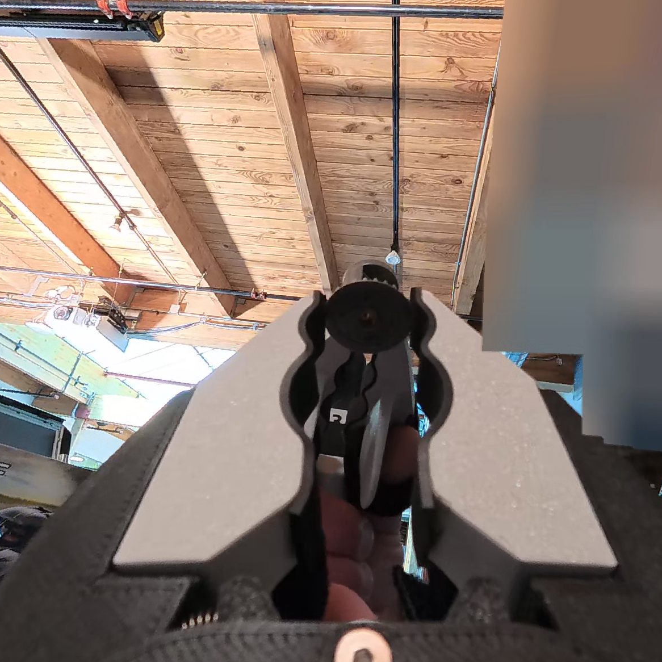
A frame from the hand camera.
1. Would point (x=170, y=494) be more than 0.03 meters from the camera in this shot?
Yes
